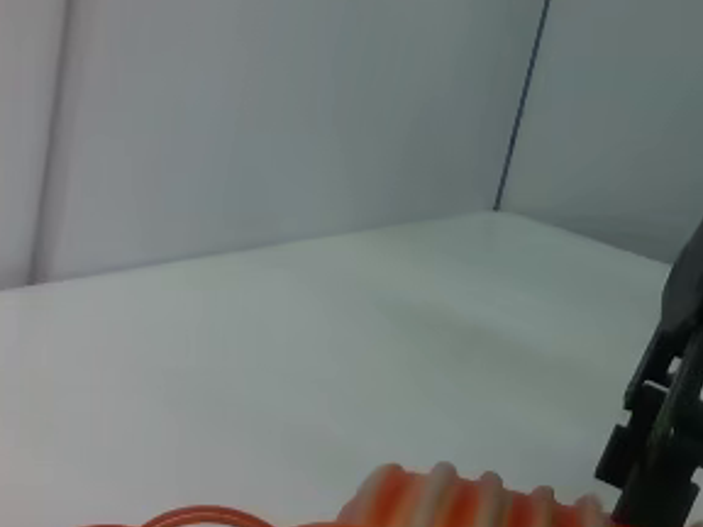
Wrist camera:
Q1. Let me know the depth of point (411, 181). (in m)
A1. 0.890 m

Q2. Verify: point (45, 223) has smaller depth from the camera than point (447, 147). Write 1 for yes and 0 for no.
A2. 1

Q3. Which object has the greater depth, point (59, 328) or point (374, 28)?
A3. Point (374, 28)

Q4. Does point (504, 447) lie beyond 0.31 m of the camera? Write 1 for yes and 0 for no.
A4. 1

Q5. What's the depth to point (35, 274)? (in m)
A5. 0.664 m

